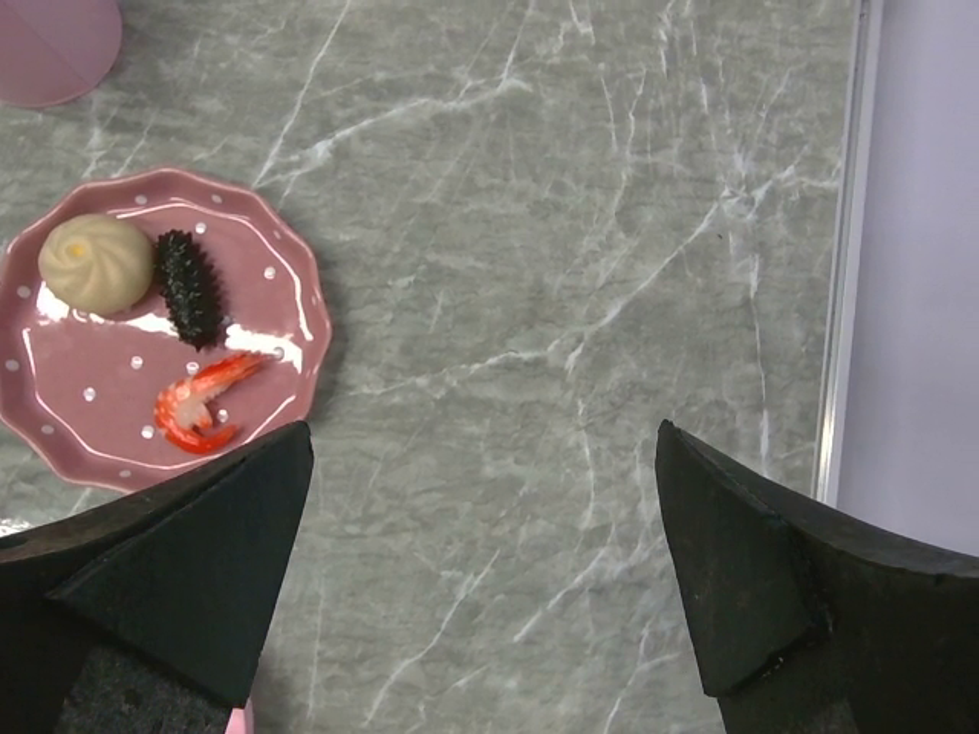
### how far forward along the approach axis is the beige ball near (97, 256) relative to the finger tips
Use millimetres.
177 millimetres.

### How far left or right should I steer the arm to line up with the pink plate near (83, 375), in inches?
Approximately 9.7 inches to the left.

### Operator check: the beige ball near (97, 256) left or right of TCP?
Left, that's it.

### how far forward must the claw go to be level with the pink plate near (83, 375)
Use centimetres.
I'd say 14.0 centimetres.

